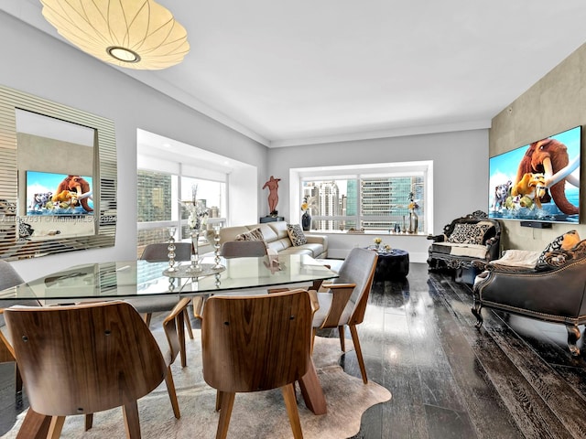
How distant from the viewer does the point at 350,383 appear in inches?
71.4

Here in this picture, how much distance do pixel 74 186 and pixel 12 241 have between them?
0.64 m

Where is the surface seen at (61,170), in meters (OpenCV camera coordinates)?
(-1.94, -0.41, 2.44)

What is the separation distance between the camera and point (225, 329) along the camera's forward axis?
3.53ft

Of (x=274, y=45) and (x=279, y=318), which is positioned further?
(x=274, y=45)

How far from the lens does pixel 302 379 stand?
1.56m

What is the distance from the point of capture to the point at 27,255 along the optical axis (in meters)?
2.21

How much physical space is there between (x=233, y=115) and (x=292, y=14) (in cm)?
256

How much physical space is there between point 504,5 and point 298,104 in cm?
254

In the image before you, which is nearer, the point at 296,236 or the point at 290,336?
the point at 290,336

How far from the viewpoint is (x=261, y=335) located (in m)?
1.09

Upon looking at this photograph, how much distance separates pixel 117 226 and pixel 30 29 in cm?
171

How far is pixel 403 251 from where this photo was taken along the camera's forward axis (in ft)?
15.5

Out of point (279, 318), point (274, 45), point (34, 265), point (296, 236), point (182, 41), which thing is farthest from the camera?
point (296, 236)

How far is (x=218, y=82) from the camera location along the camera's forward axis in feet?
11.4

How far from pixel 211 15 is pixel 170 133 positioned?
172 cm

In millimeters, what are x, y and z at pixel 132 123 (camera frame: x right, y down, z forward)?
(-1733, -1032, 3127)

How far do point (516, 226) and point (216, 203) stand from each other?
16.9ft

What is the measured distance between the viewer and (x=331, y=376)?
189cm

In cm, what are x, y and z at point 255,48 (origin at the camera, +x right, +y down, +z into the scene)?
(-35, -163, 277)

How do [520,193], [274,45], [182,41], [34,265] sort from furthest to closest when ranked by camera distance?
[520,193]
[274,45]
[34,265]
[182,41]

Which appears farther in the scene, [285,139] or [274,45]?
[285,139]

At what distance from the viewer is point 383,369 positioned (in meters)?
1.97
